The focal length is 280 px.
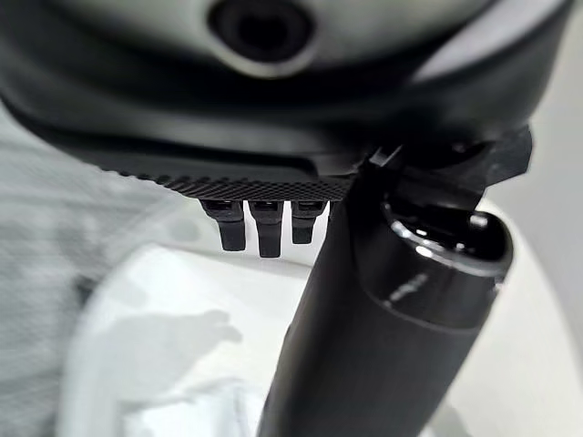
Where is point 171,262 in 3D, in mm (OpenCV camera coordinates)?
(-133, 33, 276)

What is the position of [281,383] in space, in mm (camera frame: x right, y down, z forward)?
(-9, 58, 103)

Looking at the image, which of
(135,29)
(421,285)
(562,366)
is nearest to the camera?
(135,29)

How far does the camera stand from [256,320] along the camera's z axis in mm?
289

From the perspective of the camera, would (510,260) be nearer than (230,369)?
Yes

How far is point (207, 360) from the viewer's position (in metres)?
0.259

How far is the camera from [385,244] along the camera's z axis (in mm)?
66

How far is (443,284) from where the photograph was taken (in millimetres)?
63

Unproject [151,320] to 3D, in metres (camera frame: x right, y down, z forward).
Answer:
(-0.148, 0.087, 0.266)

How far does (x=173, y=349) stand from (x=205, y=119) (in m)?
0.264

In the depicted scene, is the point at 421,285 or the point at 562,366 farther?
the point at 562,366

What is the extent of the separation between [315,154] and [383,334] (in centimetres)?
4.9

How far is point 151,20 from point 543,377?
2.248ft

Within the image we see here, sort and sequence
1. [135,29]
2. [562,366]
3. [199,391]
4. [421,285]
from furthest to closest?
[562,366]
[199,391]
[421,285]
[135,29]

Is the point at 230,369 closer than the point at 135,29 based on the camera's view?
No

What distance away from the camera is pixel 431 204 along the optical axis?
0.072m

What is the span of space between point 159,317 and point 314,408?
0.225m

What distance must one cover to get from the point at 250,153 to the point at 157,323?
262 mm

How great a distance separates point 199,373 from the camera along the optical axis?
0.255 meters

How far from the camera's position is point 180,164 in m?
0.064

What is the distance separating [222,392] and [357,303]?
0.802 ft

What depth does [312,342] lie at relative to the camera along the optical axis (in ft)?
0.289

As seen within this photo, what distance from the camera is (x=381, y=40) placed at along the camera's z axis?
0.144 feet
